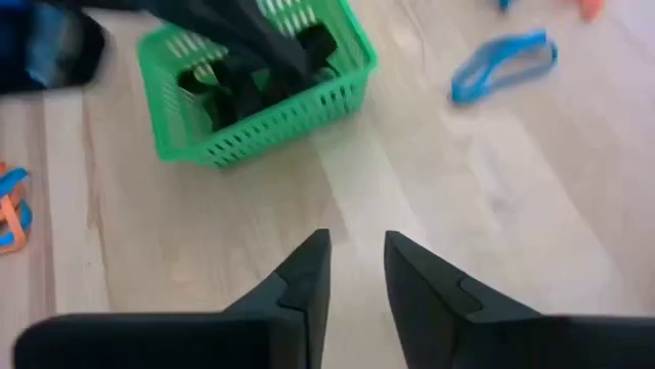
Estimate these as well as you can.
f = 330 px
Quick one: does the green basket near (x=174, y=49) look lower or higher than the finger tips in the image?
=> higher
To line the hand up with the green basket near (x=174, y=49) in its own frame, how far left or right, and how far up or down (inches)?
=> 5.2 in left; 2.6 in up
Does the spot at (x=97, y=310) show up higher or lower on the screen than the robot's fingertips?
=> lower
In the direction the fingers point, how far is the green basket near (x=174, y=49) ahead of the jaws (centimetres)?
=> 18.2 cm
